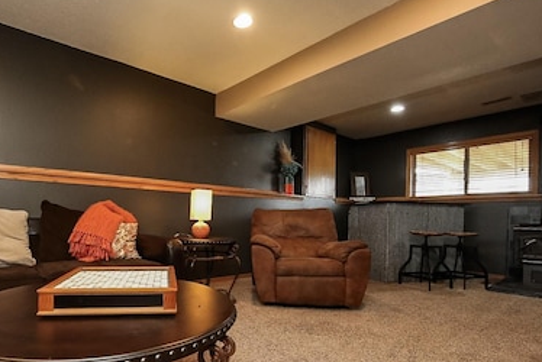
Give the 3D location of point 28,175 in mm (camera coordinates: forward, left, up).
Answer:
(2215, 1969, 51)

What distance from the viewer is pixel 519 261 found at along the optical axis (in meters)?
4.40

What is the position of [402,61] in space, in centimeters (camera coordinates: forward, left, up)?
(290, -92, 88)

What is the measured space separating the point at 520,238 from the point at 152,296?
183 inches

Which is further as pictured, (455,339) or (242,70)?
(242,70)

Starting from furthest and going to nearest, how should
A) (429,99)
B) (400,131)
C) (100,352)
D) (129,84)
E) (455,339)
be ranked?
(400,131), (429,99), (129,84), (455,339), (100,352)

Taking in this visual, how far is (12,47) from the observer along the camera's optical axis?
7.42 feet

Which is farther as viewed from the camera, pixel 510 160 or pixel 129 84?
pixel 510 160

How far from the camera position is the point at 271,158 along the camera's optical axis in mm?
4524

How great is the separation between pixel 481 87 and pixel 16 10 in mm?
4554

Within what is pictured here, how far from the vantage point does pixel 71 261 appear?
1898mm

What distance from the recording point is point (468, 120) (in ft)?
18.0

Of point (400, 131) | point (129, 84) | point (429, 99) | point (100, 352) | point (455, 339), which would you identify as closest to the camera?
point (100, 352)

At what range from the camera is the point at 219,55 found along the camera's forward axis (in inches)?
119

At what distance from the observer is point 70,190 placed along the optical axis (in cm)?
247

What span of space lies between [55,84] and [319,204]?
12.7ft

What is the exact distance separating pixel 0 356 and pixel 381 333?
223 cm

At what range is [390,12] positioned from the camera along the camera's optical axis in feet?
8.66

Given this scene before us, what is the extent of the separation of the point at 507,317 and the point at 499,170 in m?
2.81

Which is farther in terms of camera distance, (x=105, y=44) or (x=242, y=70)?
(x=242, y=70)

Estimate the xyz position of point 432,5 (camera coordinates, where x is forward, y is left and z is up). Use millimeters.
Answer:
(2470, -933, 1071)

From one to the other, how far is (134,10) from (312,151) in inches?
126

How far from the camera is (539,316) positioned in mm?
3020
